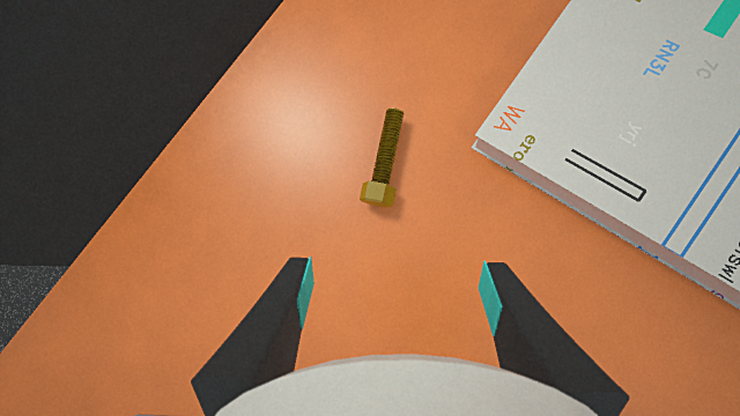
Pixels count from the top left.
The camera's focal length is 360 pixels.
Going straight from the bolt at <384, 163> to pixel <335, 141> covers 0.043 metres.
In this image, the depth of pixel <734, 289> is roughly 0.174 metres.
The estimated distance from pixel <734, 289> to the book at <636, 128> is 0.090 metres.
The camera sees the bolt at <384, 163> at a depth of 0.220 metres.
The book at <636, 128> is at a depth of 0.190 metres.
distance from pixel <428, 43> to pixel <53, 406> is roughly 0.355 metres
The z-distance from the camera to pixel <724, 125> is 0.183 metres.
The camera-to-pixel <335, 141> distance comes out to 0.242 metres.
